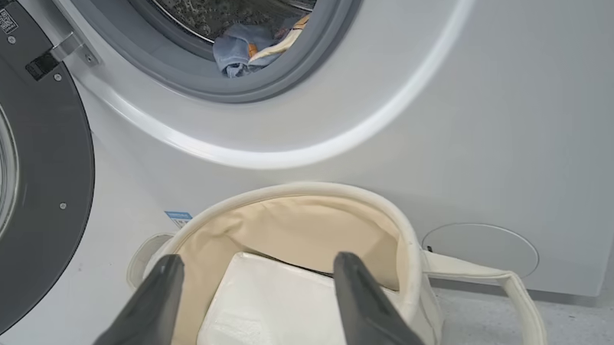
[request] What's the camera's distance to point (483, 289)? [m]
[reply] 0.469
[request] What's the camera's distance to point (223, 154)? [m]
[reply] 0.476
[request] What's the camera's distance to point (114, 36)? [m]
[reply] 0.412
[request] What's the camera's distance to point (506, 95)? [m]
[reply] 0.288
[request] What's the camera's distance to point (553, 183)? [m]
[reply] 0.326
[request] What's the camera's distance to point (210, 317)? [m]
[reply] 0.453
